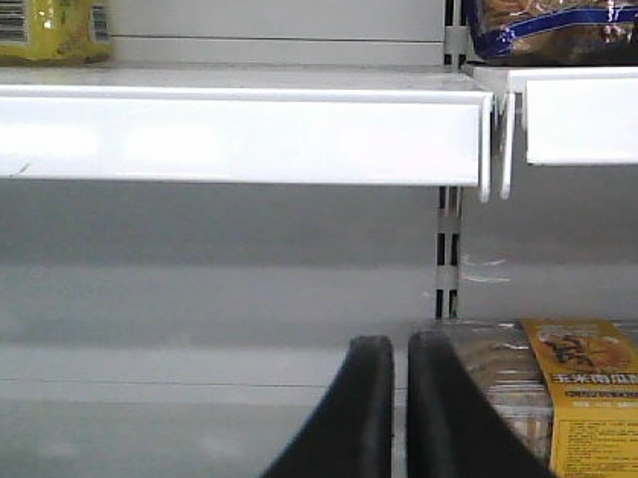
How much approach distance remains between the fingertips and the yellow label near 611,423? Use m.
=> 0.296 metres
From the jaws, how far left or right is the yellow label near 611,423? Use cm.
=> 14.1 centimetres to the right
